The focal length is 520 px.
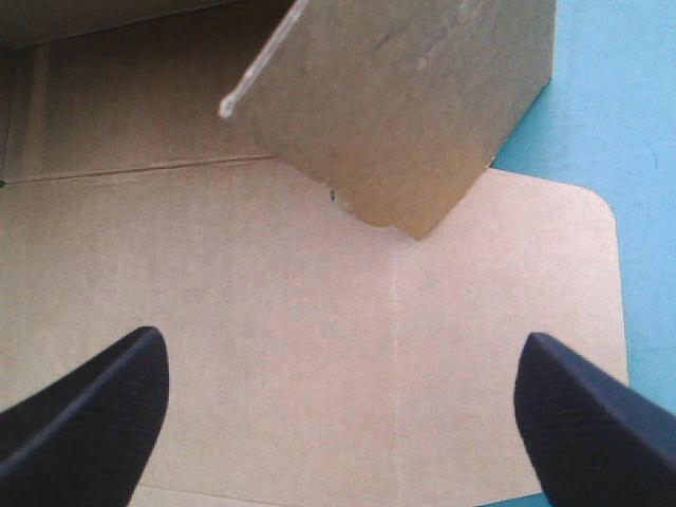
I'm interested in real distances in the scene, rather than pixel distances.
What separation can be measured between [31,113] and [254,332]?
0.223 meters

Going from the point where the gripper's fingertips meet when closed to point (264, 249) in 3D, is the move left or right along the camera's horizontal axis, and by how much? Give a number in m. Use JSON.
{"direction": "left", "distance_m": 0.040}

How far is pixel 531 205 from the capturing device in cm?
24.1

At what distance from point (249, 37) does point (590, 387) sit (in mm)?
270

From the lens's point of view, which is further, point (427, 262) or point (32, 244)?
point (32, 244)

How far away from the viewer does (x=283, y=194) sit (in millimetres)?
284

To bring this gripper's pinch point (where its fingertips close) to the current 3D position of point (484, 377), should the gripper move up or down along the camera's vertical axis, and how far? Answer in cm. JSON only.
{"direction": "down", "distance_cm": 3.5}

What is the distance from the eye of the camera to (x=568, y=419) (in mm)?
98

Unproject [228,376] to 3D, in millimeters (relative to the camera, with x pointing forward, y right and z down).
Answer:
(281, -58, 79)

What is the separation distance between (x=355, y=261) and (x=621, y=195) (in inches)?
4.88

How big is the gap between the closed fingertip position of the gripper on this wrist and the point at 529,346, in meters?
0.042

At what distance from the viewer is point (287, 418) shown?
10.50 inches

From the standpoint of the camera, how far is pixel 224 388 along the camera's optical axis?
0.281 meters

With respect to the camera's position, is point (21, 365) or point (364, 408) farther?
point (21, 365)

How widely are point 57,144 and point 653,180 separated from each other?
0.341m

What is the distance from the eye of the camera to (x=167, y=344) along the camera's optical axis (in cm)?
29.7

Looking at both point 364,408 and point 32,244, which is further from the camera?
point 32,244

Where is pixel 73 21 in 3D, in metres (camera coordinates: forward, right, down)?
(0.341, -0.170, -0.134)

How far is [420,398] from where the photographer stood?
0.807ft

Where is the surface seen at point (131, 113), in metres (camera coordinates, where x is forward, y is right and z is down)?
(0.327, -0.127, -0.072)

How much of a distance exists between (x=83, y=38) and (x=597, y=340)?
35.0 cm

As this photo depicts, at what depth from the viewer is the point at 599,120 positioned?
0.236 meters

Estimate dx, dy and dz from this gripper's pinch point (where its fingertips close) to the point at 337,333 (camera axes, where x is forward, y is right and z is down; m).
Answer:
(0.142, -0.001, 0.021)

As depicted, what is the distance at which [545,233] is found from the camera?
0.237 meters

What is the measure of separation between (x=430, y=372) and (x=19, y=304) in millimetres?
264
